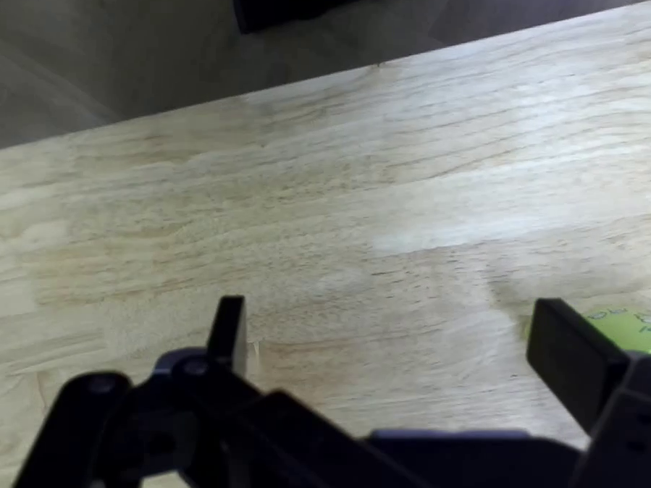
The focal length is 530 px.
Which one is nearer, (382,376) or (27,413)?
(382,376)

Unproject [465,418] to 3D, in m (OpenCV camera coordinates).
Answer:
(0.103, 0.130, 0.401)

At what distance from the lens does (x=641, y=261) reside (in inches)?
14.89

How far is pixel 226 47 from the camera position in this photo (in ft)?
3.534

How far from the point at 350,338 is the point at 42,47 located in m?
1.076

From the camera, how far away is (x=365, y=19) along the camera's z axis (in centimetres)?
104.7

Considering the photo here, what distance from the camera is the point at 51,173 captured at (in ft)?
1.367

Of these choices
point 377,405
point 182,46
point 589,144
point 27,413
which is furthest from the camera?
point 182,46

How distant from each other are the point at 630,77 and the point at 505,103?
8.0 centimetres

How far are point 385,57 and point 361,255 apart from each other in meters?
0.755

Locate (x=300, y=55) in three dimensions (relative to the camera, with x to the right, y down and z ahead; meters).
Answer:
(-0.052, -0.376, 1.064)

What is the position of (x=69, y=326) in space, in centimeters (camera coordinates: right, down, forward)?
(-21.3, 6.8, 42.7)

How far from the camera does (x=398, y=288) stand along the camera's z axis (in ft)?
1.301

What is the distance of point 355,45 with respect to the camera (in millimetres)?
1053

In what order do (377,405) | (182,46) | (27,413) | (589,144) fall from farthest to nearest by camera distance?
(182,46) → (27,413) → (377,405) → (589,144)

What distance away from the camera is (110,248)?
417 millimetres

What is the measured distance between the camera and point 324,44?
3.471 feet

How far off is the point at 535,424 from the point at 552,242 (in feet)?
0.438

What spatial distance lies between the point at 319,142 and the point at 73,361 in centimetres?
27.2

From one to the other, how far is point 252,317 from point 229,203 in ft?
0.297

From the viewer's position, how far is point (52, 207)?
419 mm

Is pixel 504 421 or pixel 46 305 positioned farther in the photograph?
pixel 46 305
